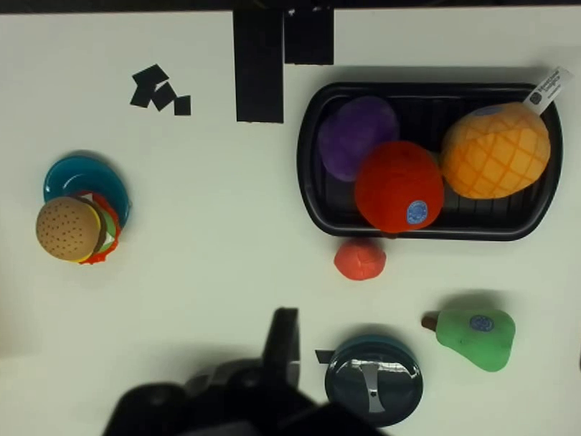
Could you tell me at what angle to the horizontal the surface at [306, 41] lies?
1 deg
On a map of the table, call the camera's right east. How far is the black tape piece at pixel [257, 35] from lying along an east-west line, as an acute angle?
90 deg
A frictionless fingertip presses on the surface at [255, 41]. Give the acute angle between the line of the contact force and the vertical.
0 deg
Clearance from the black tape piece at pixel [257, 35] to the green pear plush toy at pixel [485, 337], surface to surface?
26.4 centimetres
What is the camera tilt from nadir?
18 deg
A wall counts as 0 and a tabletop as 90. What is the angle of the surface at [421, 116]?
87 deg
